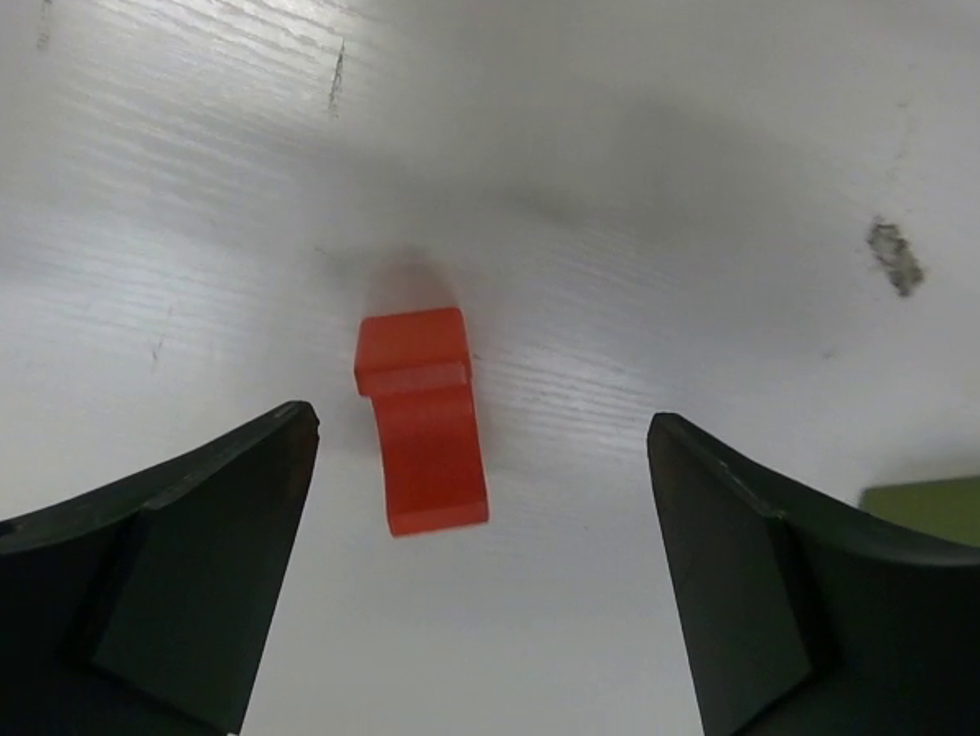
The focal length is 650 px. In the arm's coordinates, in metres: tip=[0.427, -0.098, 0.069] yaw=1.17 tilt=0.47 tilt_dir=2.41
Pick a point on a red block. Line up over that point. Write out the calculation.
Red block: at (412, 358)
Going straight down, the gripper lands at: (468, 377)
Error right in the image ≈ -0.014 m
Error up in the image ≈ 0.006 m
Image right, in the arm's axes = (cos(yaw), sin(yaw)) = (cos(1.17), sin(1.17)) = (0.390, 0.921)
Image up, in the arm's axes = (-sin(yaw), cos(yaw)) = (-0.921, 0.390)
Move = error right × image right + error up × image up = -0.014 × (0.390, 0.921) + 0.006 × (-0.921, 0.390) = (-0.011, -0.011) m
Goal = tip + move = (0.427, -0.098) + (-0.011, -0.011) = (0.416, -0.109) m
Length of the move = √((-0.011)² + (-0.011)²) = 0.016 m
Lined up before the move (within 0.02 m)? 0.016 < 0.02, so yes
